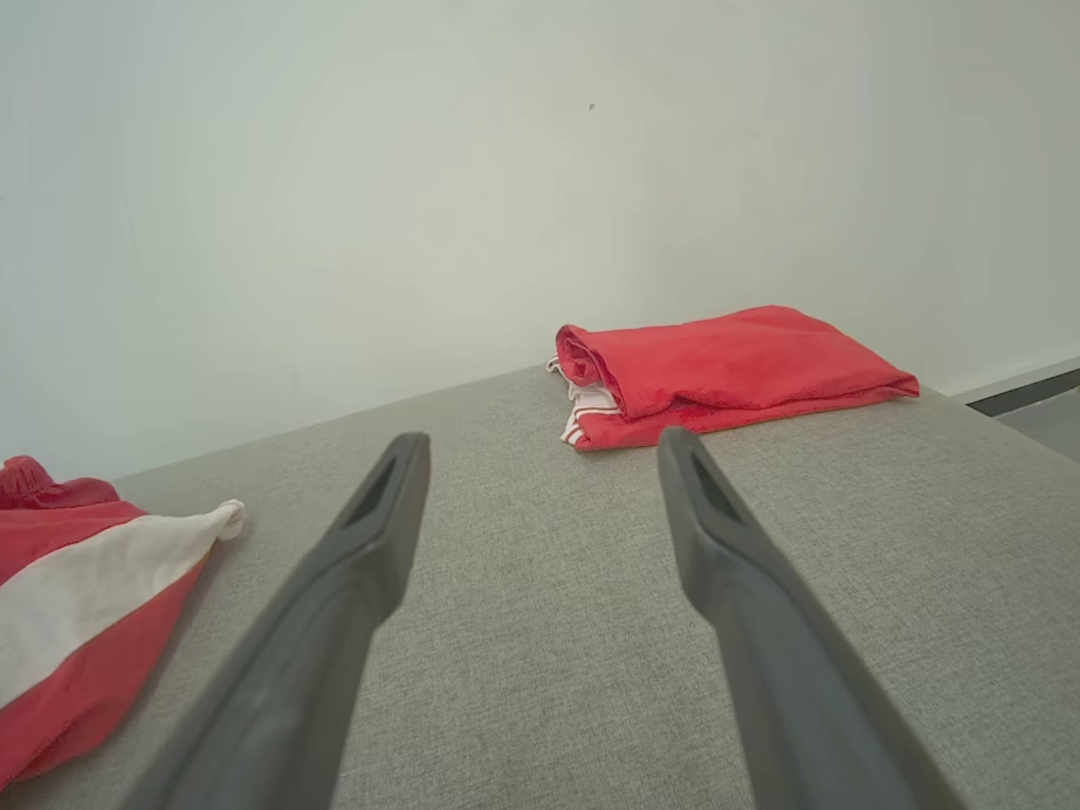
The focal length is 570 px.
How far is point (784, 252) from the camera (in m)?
0.675
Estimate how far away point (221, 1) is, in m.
0.483
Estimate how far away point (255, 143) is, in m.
0.528
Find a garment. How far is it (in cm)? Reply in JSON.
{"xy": [737, 369], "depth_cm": 35.9}
